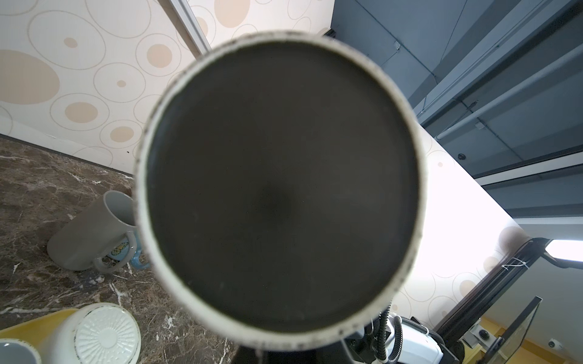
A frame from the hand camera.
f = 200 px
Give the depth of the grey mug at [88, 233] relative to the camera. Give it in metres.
0.329
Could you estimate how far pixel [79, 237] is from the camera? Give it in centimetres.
32.7
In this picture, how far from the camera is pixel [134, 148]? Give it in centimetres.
65.6
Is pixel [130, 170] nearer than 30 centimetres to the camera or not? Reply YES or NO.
NO
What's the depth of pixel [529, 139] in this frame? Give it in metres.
2.243
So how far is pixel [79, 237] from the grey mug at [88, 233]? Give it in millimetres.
14
